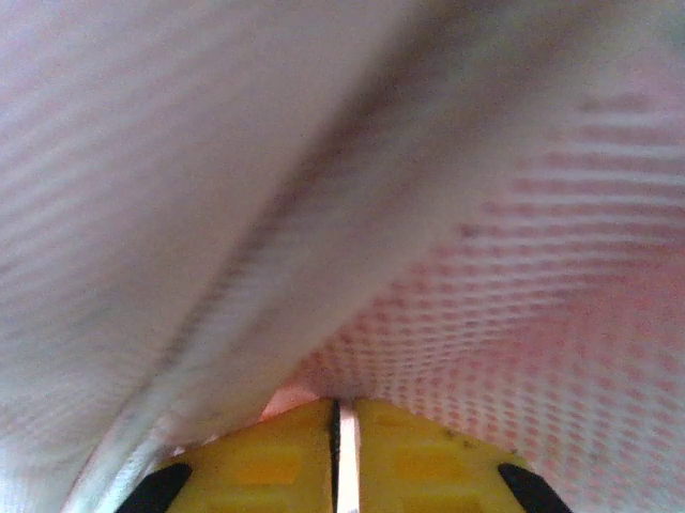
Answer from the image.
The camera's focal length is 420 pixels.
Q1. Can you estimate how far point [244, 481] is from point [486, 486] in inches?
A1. 1.4

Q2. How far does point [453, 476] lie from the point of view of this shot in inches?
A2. 2.5

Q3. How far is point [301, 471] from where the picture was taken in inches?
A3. 2.6

